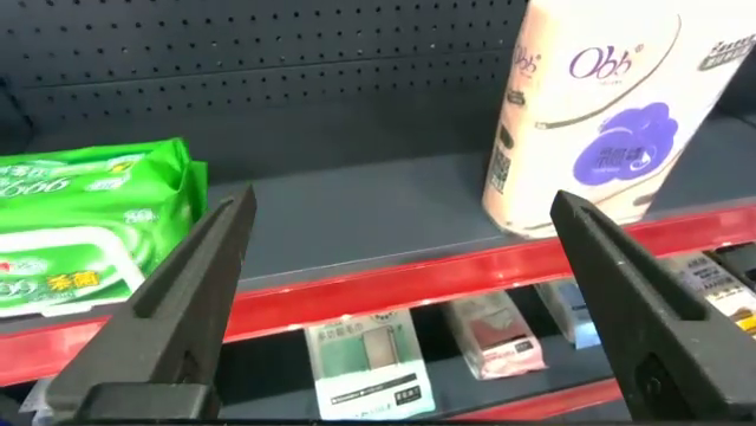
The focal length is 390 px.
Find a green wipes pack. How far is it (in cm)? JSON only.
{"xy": [82, 237], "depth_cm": 23.2}
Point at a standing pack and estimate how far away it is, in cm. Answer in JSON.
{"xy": [597, 107], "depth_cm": 25.9}
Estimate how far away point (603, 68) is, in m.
0.243
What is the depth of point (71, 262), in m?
0.241
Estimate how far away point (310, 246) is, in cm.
33.2
